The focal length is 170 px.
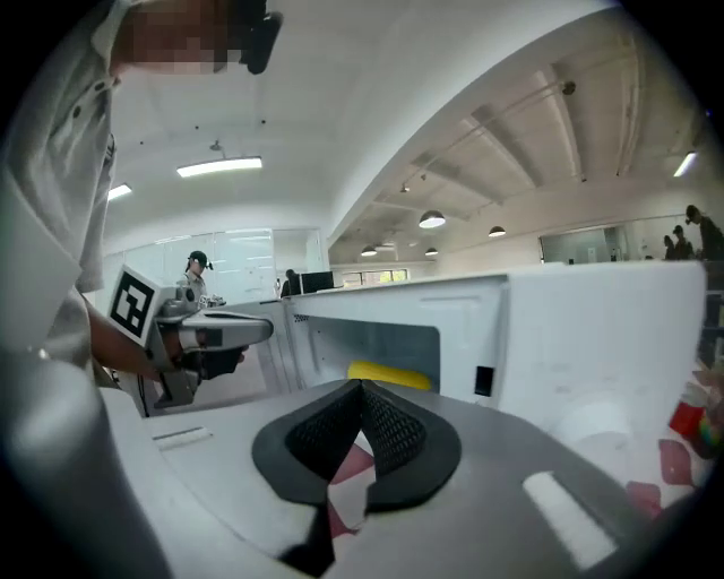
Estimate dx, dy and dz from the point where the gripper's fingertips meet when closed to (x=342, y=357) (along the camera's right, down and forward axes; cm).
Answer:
(-4.3, 10.7, 29.5)

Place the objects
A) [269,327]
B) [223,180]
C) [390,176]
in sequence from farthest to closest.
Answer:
1. [223,180]
2. [390,176]
3. [269,327]

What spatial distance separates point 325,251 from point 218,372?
132.10 inches

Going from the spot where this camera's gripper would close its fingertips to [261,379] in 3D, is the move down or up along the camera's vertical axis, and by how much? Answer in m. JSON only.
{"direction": "down", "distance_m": 0.117}

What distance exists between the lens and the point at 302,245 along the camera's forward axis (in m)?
3.302

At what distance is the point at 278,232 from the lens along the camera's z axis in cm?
302.6

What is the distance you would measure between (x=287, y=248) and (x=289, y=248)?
22 mm

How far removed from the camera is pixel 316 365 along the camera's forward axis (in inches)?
13.77

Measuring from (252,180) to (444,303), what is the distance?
3695mm

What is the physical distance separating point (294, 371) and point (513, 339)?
36.1cm

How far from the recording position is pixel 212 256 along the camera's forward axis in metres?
2.460

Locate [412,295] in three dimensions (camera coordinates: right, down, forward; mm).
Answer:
(36, 2, 121)

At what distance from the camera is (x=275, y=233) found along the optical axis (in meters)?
3.005

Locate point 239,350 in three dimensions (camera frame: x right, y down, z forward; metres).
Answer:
(-0.161, 0.075, 0.189)

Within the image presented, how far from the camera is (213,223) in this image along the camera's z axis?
237.6cm

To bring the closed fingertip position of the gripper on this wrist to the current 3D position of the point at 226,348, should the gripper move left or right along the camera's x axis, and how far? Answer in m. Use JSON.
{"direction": "left", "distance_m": 0.143}

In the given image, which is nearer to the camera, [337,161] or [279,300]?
[279,300]

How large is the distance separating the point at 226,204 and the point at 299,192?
4.568 ft

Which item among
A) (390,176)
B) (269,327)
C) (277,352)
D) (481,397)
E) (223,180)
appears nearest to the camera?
(481,397)

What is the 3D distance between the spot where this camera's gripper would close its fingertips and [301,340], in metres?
0.253

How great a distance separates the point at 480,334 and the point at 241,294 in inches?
139.19

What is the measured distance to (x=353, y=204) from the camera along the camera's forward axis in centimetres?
213.6

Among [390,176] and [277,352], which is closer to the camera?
[277,352]

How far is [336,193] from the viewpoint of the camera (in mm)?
2648

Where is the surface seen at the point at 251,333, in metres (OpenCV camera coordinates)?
(-0.128, 0.047, 0.174)

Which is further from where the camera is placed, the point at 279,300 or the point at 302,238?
the point at 302,238

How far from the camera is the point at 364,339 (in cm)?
46.1
